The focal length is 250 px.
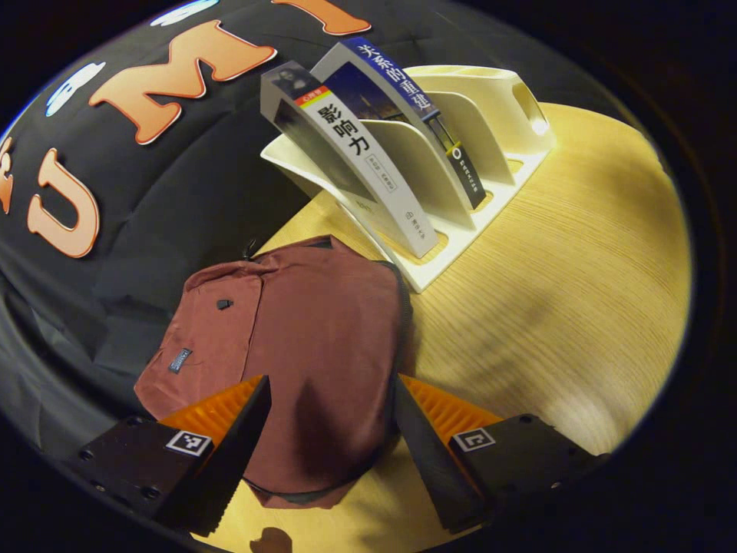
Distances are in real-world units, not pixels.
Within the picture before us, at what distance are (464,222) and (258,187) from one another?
18.03 inches

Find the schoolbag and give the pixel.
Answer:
[292, 339]

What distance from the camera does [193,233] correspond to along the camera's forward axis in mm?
460

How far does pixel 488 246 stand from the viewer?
205 mm

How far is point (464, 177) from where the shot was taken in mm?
230

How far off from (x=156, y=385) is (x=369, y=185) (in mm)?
417

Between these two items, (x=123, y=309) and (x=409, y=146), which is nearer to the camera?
(x=409, y=146)

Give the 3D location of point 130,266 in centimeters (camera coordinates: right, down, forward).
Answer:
(-59.0, -3.6, 40.2)

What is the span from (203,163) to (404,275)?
0.49 meters

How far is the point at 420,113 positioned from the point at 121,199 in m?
0.60

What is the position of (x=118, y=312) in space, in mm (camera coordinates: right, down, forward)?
(-706, 119, 421)

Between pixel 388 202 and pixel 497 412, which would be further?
pixel 388 202

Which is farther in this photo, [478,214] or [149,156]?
[149,156]

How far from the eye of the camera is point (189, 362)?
0.26 meters

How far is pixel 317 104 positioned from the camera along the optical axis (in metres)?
0.14

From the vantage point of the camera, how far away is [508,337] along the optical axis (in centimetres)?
15.1

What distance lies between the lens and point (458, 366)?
0.16 m

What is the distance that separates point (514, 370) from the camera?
0.440ft
